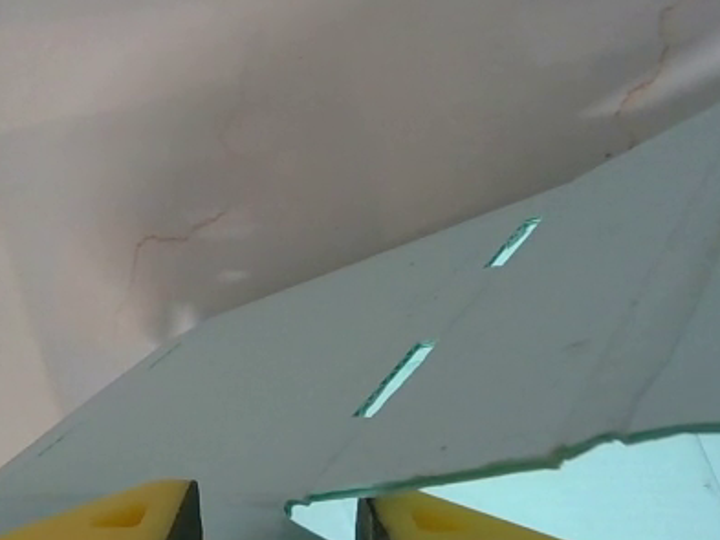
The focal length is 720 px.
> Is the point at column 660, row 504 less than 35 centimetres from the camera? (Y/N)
Y.
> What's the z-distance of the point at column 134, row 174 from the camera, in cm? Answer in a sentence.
The point at column 134, row 174 is at a depth of 30 centimetres.
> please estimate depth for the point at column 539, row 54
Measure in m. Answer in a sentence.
The point at column 539, row 54 sits 0.17 metres from the camera.
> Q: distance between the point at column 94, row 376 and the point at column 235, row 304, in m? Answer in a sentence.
Taking depth into account, the point at column 94, row 376 and the point at column 235, row 304 are 0.16 metres apart.
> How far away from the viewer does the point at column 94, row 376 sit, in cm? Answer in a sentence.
From where the picture was taken, the point at column 94, row 376 is about 39 centimetres away.
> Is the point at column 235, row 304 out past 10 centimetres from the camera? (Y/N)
Y.
